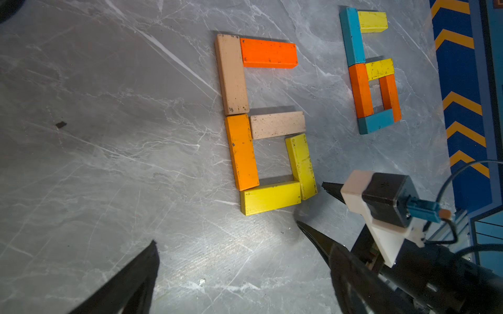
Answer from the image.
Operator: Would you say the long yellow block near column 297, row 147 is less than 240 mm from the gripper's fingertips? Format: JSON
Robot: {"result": true}
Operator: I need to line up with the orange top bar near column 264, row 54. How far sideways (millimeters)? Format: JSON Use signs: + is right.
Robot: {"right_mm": 25}
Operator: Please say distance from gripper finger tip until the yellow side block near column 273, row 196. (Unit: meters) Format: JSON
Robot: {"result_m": 0.146}
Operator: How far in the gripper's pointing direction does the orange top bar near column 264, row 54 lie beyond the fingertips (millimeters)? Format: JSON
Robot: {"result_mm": 203}
